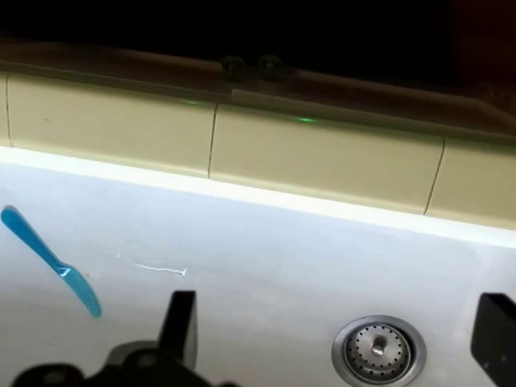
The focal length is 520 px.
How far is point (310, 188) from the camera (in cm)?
36.0
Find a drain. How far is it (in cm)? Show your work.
Position in the image: (376, 345)
Edge pixels: (331, 353), (425, 353)
Apparent span = 425 - 331 = 94 px
Physical span: about 11.1 cm
Depth = focal length * physical span / apparent span = 520 * 11.1 / 94 = 61.4 cm
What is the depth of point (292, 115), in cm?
35.2
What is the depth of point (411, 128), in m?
0.353
